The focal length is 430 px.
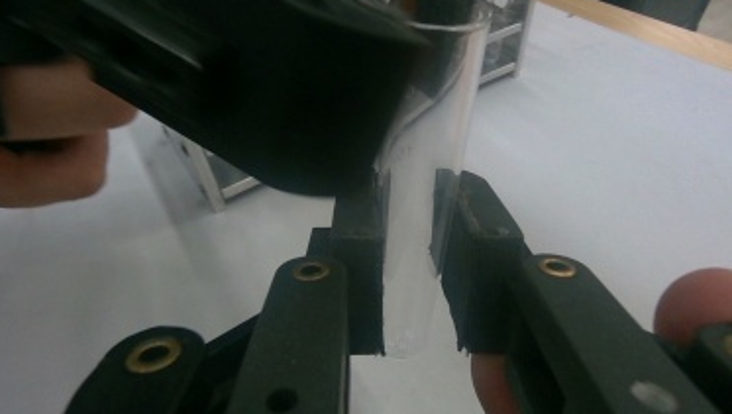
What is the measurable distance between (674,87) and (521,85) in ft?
0.361

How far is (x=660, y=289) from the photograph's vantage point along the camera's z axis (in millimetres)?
189

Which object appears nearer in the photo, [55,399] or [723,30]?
[55,399]

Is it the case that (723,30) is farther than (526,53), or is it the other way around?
(723,30)

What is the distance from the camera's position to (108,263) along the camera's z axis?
0.718 feet

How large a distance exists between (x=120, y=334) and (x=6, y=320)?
5.7 centimetres

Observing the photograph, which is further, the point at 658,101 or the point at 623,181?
the point at 658,101

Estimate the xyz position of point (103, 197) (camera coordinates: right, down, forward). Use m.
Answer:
(-0.155, -0.006, 0.255)

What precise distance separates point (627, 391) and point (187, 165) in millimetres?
242

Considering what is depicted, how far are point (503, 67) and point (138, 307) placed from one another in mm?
277

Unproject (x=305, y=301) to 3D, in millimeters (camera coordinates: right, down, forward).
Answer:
(-9, 14, 63)

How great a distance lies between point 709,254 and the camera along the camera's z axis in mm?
200

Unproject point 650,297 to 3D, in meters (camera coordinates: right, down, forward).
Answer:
(0.128, 0.041, 0.186)

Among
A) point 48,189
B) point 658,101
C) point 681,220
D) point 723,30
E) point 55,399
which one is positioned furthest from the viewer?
point 723,30

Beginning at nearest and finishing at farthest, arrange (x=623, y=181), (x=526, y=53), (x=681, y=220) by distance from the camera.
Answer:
(x=681, y=220)
(x=623, y=181)
(x=526, y=53)

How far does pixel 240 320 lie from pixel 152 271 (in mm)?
58

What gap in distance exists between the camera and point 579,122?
0.917ft

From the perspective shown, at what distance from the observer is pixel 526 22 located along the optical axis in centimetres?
29.3

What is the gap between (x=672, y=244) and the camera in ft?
0.676

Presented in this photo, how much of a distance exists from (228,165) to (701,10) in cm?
204.2

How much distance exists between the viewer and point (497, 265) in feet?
0.238

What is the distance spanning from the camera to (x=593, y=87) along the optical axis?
0.309 metres

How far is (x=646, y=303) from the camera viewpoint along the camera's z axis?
7.26 inches
